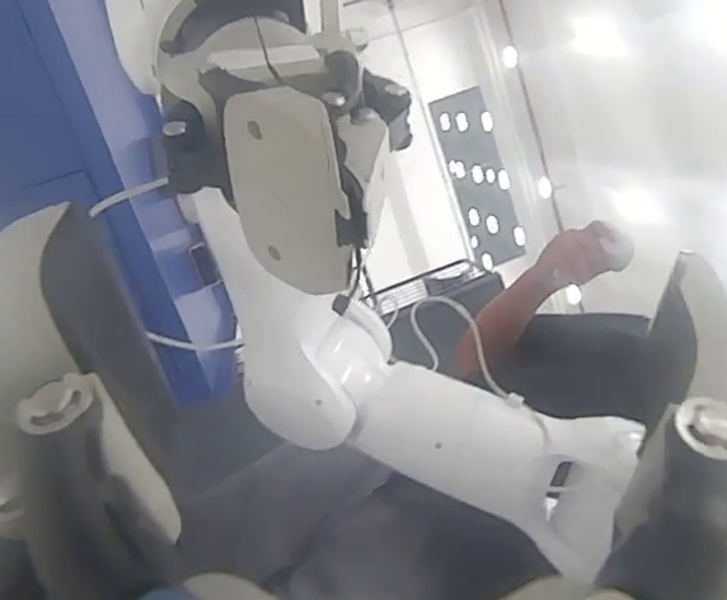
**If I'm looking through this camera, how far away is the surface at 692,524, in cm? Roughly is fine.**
Roughly 7 centimetres.

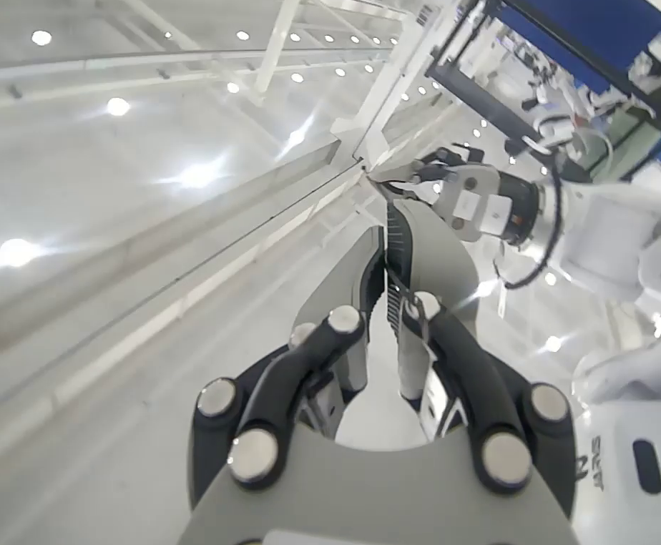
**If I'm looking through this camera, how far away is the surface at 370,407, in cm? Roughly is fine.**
Roughly 365 centimetres.

